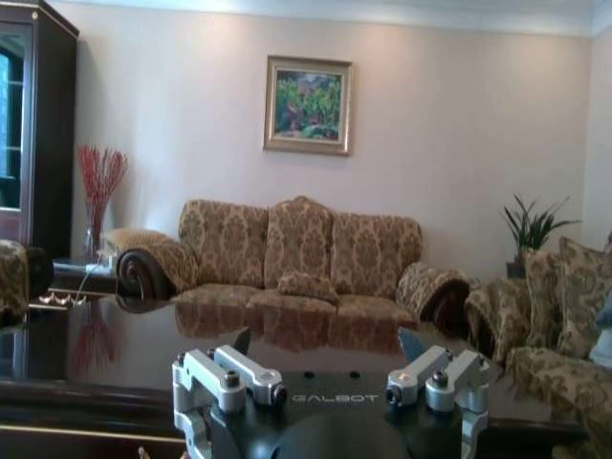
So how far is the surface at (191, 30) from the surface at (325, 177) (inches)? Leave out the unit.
63.9
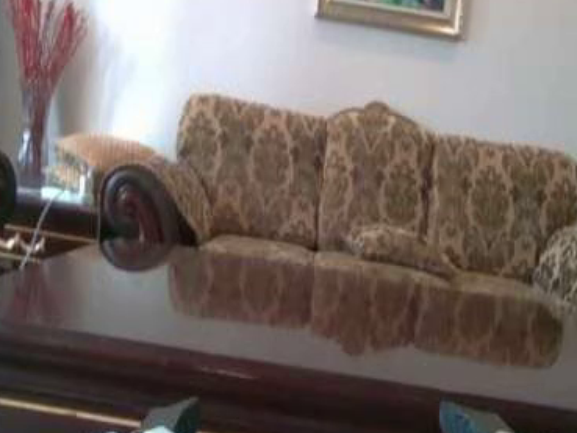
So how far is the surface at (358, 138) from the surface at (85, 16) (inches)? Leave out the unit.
63.0
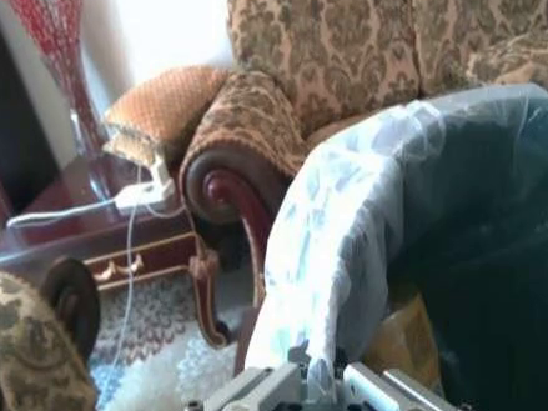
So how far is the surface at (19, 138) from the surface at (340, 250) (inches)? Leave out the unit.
87.8
